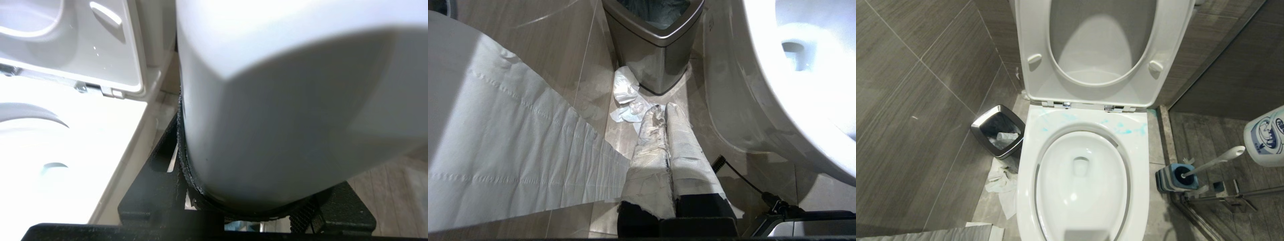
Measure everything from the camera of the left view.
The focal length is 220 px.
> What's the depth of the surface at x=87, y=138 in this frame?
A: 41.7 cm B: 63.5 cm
A
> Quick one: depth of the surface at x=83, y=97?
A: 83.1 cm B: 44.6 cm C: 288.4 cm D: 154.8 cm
B
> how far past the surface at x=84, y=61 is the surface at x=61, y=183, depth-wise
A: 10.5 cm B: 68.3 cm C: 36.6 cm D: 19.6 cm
A
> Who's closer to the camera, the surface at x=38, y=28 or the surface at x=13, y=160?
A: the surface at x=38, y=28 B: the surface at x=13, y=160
A
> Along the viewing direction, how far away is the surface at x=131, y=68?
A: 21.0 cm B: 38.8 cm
B
